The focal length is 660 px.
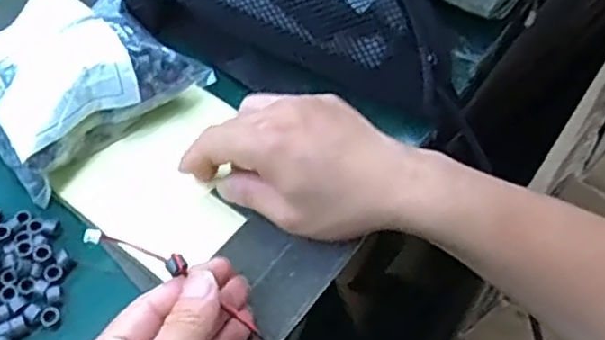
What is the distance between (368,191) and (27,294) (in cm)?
19.2

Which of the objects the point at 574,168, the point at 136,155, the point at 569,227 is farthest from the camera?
the point at 574,168

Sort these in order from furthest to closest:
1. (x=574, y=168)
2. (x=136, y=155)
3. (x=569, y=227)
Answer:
(x=574, y=168), (x=136, y=155), (x=569, y=227)

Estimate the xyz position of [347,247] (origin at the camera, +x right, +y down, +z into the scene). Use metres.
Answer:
(0.025, 0.044, 0.380)

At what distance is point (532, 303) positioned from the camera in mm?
356

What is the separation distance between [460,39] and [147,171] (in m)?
0.251

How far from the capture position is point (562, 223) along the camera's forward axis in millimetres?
347

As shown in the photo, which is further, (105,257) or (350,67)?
(350,67)

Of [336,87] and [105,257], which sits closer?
[105,257]

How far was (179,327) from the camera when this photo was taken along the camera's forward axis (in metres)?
0.284

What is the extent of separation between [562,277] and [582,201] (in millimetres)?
248

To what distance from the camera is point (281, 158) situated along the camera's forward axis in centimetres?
33.3

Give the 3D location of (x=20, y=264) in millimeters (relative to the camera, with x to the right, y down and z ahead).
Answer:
(-157, 52, 358)

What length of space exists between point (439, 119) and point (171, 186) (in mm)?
183

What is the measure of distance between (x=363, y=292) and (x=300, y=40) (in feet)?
1.594

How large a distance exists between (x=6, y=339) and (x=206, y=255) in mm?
113

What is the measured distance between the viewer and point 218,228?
387 mm

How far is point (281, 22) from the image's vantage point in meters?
0.452

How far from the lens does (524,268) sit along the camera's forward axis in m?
0.344

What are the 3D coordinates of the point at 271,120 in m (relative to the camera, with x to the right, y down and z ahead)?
(-0.017, -0.026, 0.343)

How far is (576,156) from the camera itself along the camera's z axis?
22.96 inches

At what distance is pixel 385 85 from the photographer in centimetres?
44.5
